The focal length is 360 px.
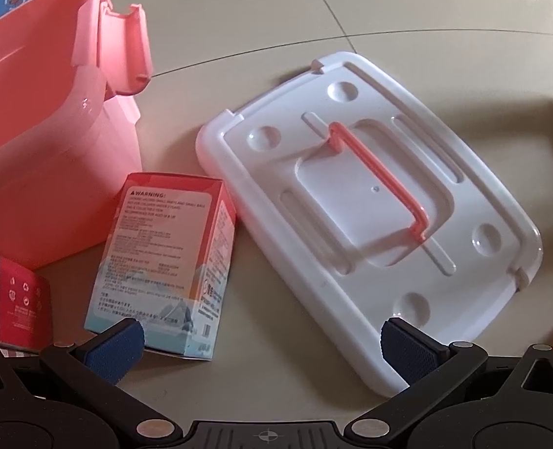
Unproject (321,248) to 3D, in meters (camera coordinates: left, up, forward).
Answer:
(-0.033, -0.017, 0.263)

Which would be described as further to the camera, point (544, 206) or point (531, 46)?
point (531, 46)

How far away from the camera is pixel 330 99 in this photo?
0.316m

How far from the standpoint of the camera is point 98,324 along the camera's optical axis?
0.198m

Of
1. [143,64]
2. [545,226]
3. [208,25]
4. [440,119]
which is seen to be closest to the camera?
[143,64]

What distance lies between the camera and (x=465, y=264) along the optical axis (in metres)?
0.250

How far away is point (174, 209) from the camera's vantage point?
225 millimetres

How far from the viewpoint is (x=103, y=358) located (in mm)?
93

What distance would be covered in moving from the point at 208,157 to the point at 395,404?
268 millimetres

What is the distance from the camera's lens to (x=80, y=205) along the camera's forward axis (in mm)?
228

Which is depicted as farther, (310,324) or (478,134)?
(478,134)

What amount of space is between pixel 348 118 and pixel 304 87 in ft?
0.177

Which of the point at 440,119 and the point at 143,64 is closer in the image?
the point at 143,64

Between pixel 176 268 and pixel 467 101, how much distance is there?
0.327 metres

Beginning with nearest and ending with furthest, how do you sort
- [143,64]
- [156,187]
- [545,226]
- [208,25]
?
[143,64] → [156,187] → [545,226] → [208,25]

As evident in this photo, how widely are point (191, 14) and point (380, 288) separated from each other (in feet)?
1.332

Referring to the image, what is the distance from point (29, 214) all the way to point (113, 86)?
104 mm

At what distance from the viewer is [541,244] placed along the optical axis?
0.816ft

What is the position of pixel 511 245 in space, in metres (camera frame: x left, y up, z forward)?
(-0.190, -0.015, 0.251)

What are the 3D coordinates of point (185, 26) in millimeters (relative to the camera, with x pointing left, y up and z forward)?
(113, 252, 405)

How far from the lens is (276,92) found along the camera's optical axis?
32.4 cm

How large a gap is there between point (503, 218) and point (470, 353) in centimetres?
23.0

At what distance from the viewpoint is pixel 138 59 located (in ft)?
0.672
